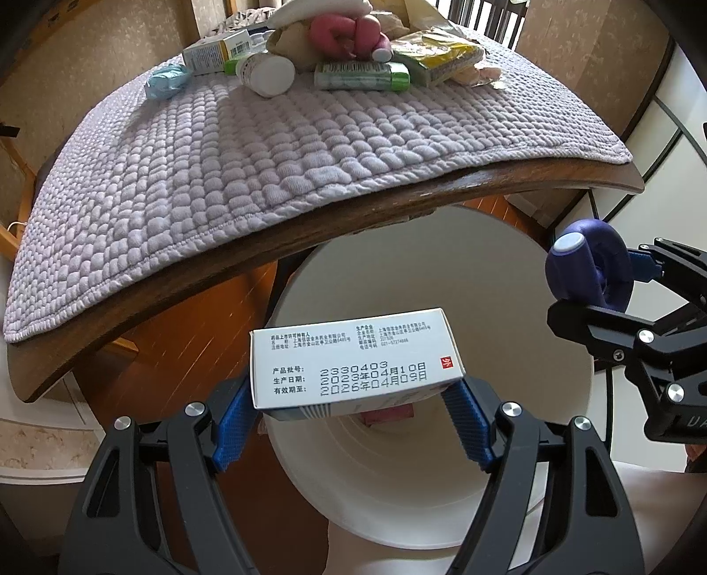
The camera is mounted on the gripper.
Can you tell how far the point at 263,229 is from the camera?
~4.2 in

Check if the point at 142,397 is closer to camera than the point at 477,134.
no

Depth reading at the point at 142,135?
~5.4 in

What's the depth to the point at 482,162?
~4.8 in

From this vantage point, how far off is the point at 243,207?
~4.1 in

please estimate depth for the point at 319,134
~5.0 in

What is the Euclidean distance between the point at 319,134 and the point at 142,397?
~52.1 in

